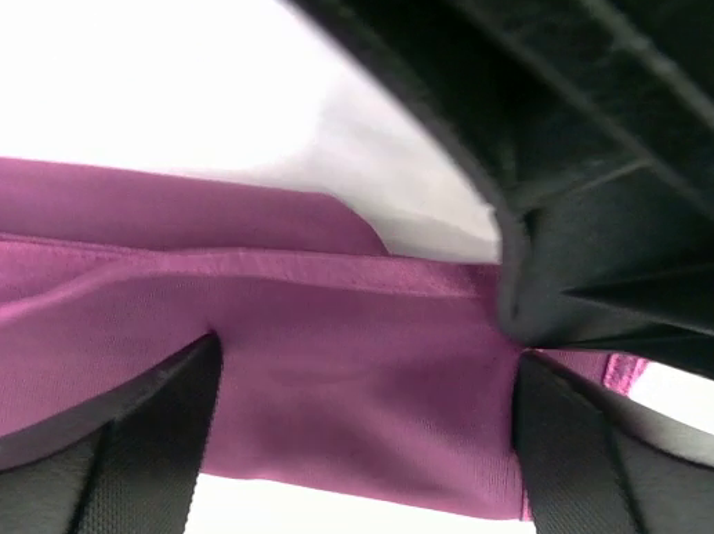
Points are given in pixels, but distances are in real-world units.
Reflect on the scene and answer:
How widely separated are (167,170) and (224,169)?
1.6 cm

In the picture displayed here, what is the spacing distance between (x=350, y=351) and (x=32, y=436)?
0.09 m

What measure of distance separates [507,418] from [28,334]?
129mm

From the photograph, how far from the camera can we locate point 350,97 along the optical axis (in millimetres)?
136

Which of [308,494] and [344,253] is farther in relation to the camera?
[308,494]

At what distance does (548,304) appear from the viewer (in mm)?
98

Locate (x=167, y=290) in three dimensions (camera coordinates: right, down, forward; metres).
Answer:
(-0.050, 0.006, 0.145)

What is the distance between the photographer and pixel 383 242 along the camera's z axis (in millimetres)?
149

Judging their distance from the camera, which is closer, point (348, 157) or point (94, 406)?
point (94, 406)

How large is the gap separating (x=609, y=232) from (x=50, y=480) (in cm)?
7.7

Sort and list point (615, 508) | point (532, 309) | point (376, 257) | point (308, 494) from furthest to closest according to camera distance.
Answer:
1. point (308, 494)
2. point (376, 257)
3. point (532, 309)
4. point (615, 508)

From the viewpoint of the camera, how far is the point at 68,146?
14.8 centimetres

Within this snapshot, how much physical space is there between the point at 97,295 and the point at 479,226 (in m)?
0.10

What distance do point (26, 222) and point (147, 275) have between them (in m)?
0.04

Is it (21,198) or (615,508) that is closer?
(615,508)

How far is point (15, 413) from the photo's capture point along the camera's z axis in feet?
0.51

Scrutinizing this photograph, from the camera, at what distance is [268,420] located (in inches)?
6.12

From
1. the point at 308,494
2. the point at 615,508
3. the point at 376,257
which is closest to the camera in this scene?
the point at 615,508

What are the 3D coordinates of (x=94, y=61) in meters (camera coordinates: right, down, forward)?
(-0.067, -0.053, 0.139)

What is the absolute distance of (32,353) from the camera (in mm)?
150

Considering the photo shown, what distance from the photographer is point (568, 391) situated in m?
0.10

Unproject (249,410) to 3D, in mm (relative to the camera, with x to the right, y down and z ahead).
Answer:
(-30, 41, 154)

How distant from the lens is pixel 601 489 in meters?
0.08
